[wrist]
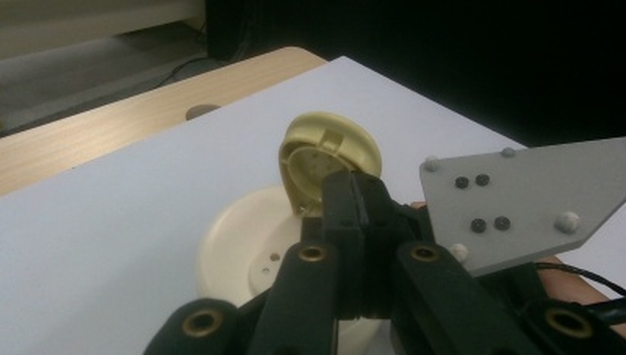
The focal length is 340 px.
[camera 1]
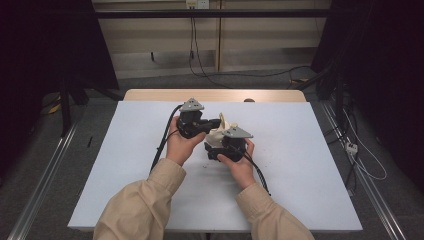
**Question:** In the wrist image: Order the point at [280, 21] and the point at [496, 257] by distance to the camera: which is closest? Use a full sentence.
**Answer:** Looking at the point at [280, 21] and the point at [496, 257], the camera sits closer to the point at [496, 257].

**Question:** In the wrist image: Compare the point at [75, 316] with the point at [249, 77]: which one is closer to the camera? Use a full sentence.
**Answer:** Of the point at [75, 316] and the point at [249, 77], the one in front from the camera's view is the point at [75, 316].

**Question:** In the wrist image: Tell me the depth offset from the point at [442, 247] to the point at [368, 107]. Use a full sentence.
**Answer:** Subtracting the depth of the point at [442, 247] from that of the point at [368, 107] gives 37.4 cm.

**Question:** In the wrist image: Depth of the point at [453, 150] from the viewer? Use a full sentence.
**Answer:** Relative to the camera, the point at [453, 150] sits at a depth of 40.7 cm.

